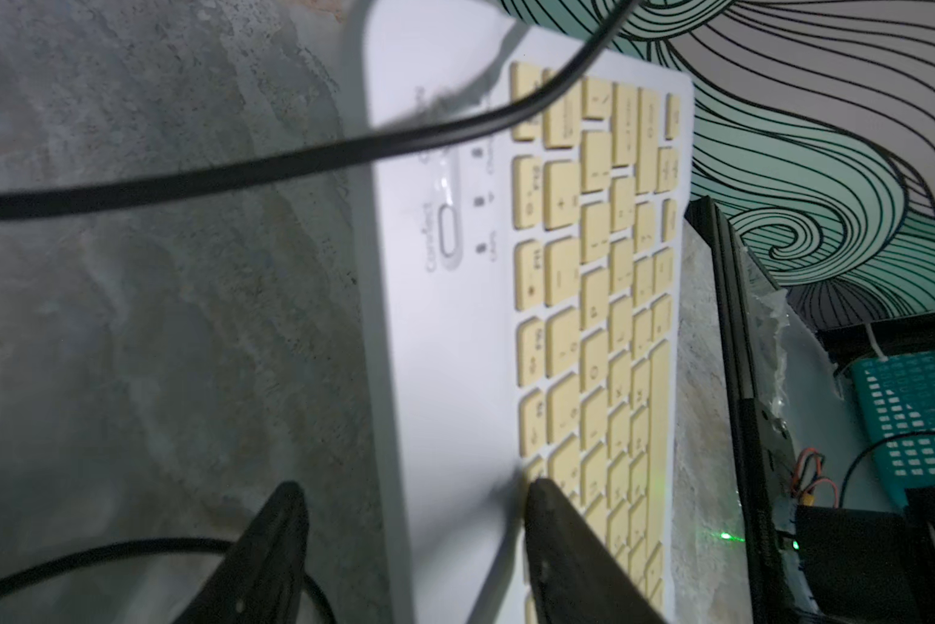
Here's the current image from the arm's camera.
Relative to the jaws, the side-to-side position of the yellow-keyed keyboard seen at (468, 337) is 0.4 in to the right.
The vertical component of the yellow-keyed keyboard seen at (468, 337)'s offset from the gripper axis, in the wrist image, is 1.8 in up.
